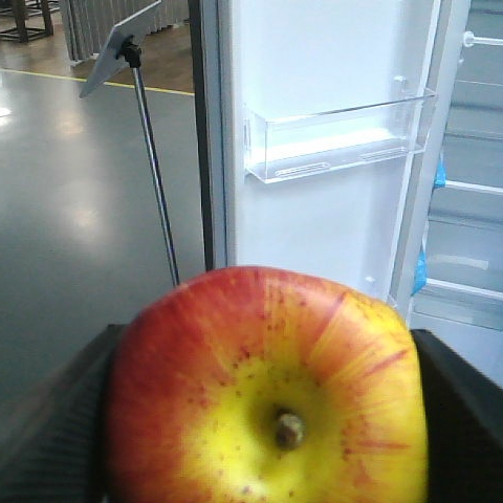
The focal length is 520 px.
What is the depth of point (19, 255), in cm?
243.0
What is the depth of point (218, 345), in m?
0.095
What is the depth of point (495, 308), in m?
1.562
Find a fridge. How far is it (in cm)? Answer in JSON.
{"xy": [403, 151], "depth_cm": 77.9}
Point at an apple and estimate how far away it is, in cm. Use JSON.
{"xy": [266, 385], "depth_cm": 9.5}
